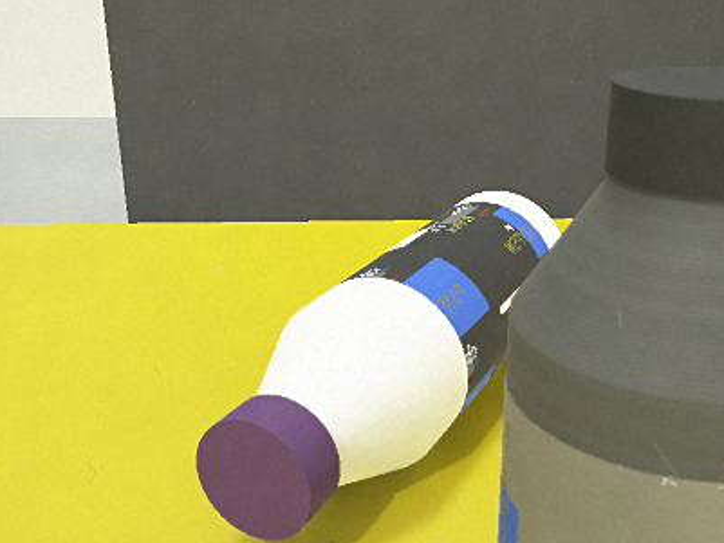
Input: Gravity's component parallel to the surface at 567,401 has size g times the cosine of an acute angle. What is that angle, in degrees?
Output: 0 degrees.
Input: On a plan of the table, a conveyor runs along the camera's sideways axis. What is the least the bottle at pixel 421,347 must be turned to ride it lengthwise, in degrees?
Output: 62 degrees.
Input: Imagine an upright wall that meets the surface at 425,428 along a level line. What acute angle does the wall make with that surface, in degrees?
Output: 9 degrees.
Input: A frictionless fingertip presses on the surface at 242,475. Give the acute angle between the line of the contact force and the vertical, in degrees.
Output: 90 degrees.
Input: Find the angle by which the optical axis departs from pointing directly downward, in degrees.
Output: 69 degrees.
